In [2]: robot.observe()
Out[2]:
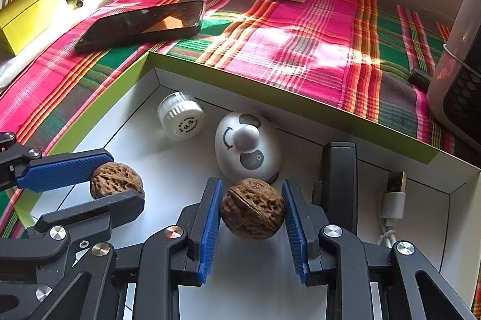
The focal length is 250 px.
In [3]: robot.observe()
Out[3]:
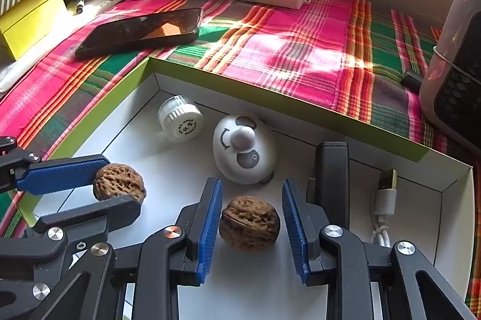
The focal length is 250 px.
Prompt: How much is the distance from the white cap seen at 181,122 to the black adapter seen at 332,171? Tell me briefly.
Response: ~9.3 centimeters

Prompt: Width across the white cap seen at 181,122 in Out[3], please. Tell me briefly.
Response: Maybe 2.6 centimeters.

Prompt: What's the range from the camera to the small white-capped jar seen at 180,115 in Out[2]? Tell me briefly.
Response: It's roughly 13.7 centimeters from the lens.

